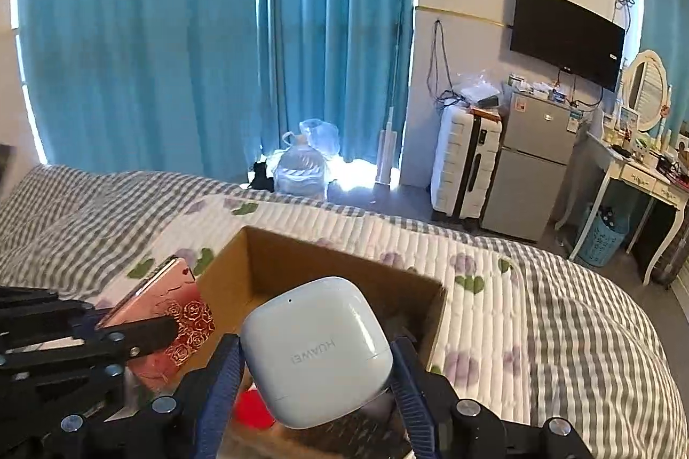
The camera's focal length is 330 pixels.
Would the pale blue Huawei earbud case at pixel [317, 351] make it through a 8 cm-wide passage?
yes
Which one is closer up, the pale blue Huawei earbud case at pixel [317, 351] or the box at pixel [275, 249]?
the pale blue Huawei earbud case
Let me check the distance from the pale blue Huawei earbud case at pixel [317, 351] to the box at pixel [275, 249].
Best guess: 25.7 cm.
